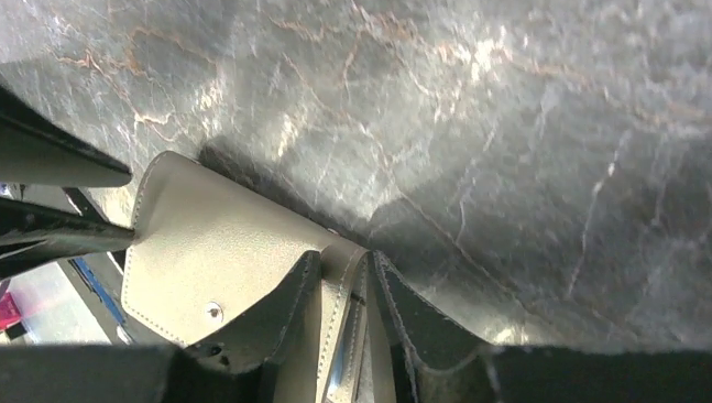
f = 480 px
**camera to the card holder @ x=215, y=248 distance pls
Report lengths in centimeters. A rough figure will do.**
About 18 centimeters

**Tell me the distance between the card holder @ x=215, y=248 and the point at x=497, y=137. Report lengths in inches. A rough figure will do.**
About 4 inches

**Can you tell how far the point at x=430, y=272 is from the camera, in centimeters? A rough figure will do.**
About 14 centimeters

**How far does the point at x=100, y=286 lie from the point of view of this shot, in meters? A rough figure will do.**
About 0.37 meters

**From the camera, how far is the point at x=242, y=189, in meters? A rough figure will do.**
About 0.18 meters

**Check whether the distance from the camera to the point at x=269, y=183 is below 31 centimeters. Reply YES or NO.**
YES

